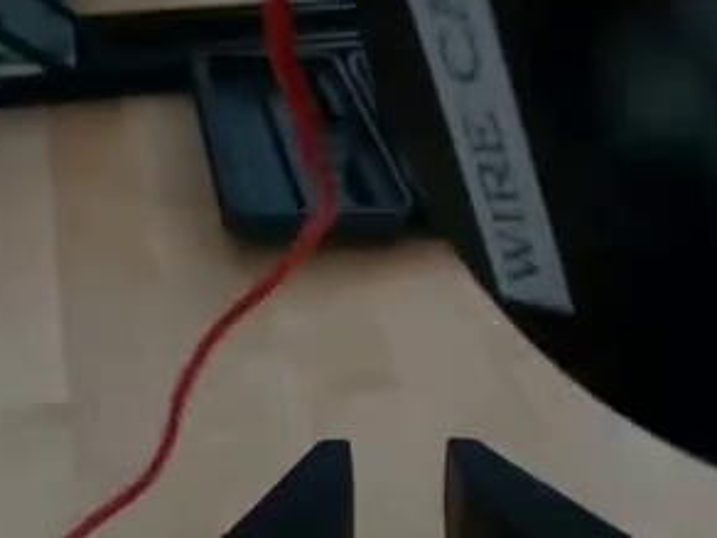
- How far away from the viewer does the point at (399, 200) sit? Tell me briefly.
- From the viewpoint of this photo, the point at (399, 200) is 37.9 centimeters away.
- How far away from the viewer does the point at (362, 426) sit? Tell me briefly.
- From the viewpoint of this photo, the point at (362, 426) is 29.6 centimeters away.
- How far away from the viewer does the point at (281, 519) sit? Tell me briefly.
- From the viewpoint of this photo, the point at (281, 519) is 7.7 centimeters away.
